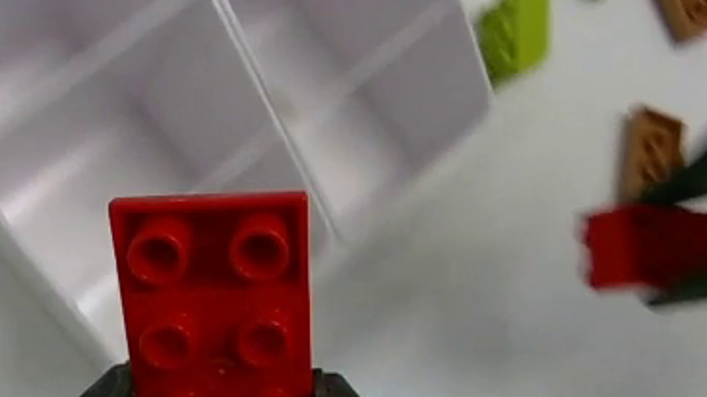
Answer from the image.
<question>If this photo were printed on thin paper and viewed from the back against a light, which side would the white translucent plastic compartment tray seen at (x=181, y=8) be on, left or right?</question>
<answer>right</answer>
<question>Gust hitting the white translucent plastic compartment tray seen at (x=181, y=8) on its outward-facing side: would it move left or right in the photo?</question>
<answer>right</answer>
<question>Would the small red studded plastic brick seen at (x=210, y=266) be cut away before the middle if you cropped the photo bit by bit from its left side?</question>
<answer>yes</answer>
